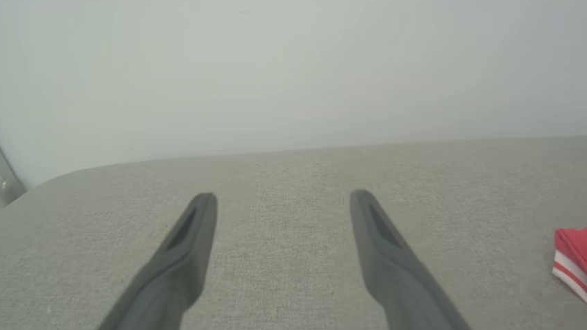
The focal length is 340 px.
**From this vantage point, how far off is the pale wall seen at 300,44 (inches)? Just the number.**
22.0

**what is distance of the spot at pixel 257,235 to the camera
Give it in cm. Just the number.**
29.0

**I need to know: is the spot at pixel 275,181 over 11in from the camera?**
Yep

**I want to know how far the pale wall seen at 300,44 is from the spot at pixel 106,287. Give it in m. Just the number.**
0.450

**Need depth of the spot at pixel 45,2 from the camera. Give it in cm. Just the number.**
55.6

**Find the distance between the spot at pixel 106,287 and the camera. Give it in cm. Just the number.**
25.4

